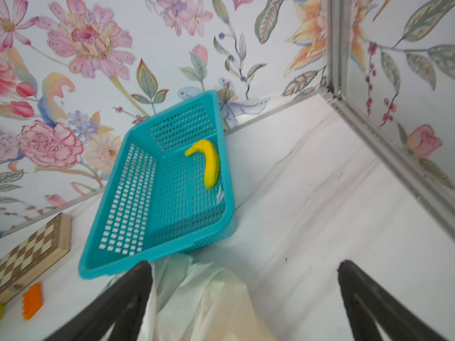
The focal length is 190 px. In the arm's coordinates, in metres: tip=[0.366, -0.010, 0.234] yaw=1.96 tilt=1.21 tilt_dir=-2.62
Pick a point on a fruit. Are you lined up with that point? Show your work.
Fruit: pixel (203, 146)
Where the gripper would land if lowered vertically: (299, 315)
Offset right in the picture ≈ -0.165 m
Offset up in the picture ≈ 0.315 m
Picture right, in the arm's axes = (cos(yaw), sin(yaw)) = (cos(1.96), sin(1.96)) = (-0.379, 0.925)
Picture up, in the arm's axes = (-sin(yaw), cos(yaw)) = (-0.925, -0.379)
Move = offset right × picture right + offset up × picture up = -0.165 × (-0.379, 0.925) + 0.315 × (-0.925, -0.379) = (-0.229, -0.272) m
Goal = tip + move = (0.366, -0.010) + (-0.229, -0.272) = (0.137, -0.282) m
Length of the move = √((-0.229)² + (-0.272)²) = 0.356 m
Lined up (within 0.02 m)? 0.356 ≥ 0.02, so no
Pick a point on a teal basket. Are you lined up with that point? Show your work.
Teal basket: pixel (161, 216)
Where the gripper would land if lowered vertically: (299, 315)
Offset right in the picture ≈ -0.270 m
Offset up in the picture ≈ 0.179 m
Picture right, in the arm's axes = (cos(yaw), sin(yaw)) = (cos(1.96), sin(1.96)) = (-0.379, 0.925)
Picture up, in the arm's axes = (-sin(yaw), cos(yaw)) = (-0.925, -0.379)
Move = offset right × picture right + offset up × picture up = -0.270 × (-0.379, 0.925) + 0.179 × (-0.925, -0.379) = (-0.063, -0.318) m
Goal = tip + move = (0.366, -0.010) + (-0.063, -0.318) = (0.303, -0.328) m
Length of the move = √((-0.063)² + (-0.318)²) = 0.324 m
Lined up (within 0.02 m)? 0.324 ≥ 0.02, so no
